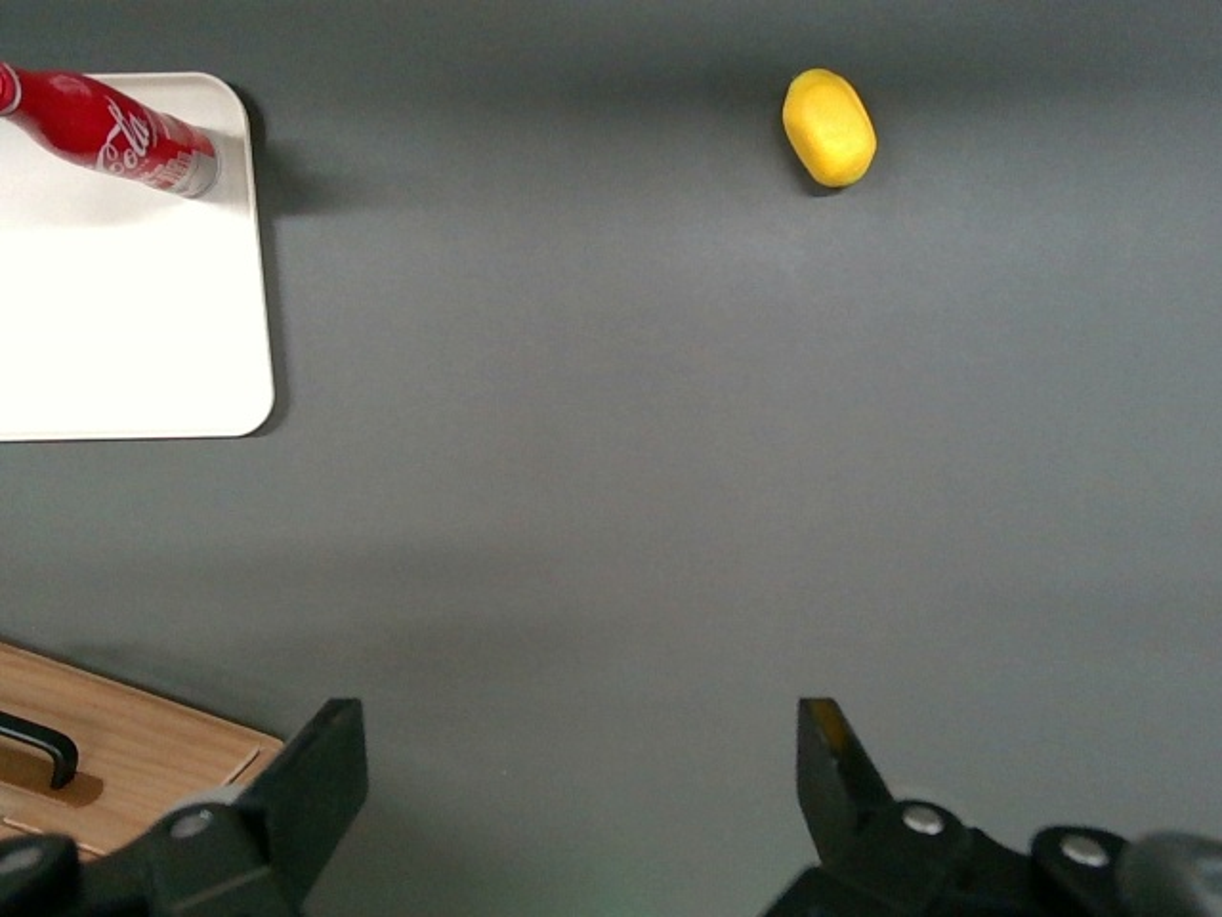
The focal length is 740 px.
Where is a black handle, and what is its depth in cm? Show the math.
Position in the image: (62, 749)
Endpoints: (16, 717), (73, 776)
Span in pixels = √((73 − 16)² + (776 − 717)²) = 82 px
Real span ≈ 5.5 cm
Depth = focal length × real span / span in pixels = 740 × 5.5 / 82 = 49.6 cm
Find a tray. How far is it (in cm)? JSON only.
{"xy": [134, 304], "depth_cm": 57.0}
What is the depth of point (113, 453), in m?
0.59
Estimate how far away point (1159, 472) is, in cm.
60.1
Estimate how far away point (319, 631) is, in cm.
61.7
